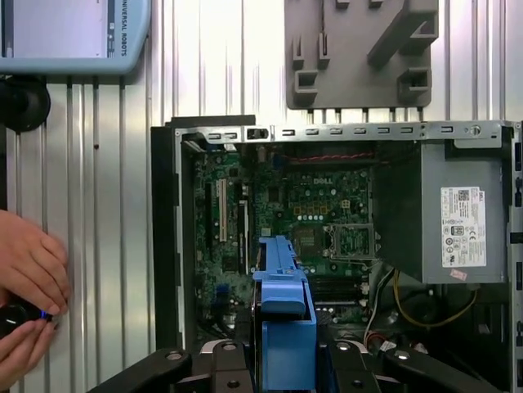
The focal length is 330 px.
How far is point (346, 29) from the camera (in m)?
0.461
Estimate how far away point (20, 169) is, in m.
0.488
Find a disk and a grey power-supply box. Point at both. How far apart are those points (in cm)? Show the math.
Disk: pixel (282, 315), depth ≈ 12.9 cm
Grey power-supply box: pixel (454, 212), depth ≈ 31.3 cm
Gap in the image plane ≈ 18.4 cm
Depth gap = 31.3 − 12.9 = 18.4 cm
Straight-line distance = √(gap in the image plane² + depth gap²) = √(18.4² + 18.4²) = 26.0 cm
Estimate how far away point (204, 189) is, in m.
0.459
